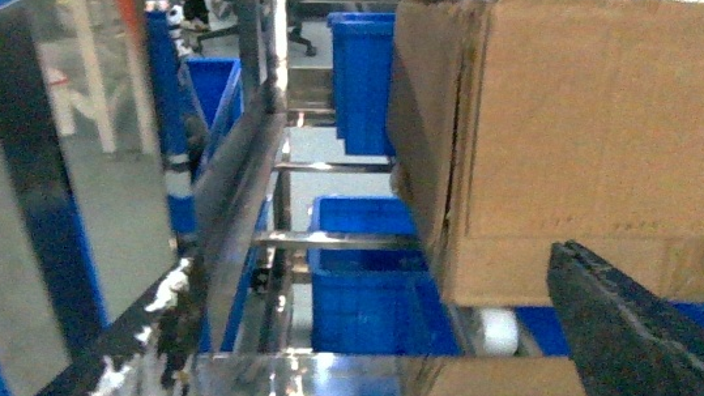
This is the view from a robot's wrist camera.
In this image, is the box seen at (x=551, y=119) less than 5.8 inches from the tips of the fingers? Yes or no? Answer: No.
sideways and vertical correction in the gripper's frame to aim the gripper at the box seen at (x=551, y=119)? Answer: Right 4.6 inches, down 2.8 inches.
